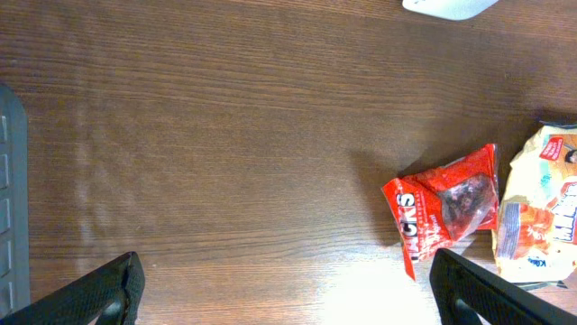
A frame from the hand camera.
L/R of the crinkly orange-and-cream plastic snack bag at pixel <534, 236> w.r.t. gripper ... Right
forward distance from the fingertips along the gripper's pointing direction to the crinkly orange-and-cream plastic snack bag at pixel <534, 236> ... 21 centimetres
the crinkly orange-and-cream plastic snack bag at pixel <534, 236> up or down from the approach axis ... Down
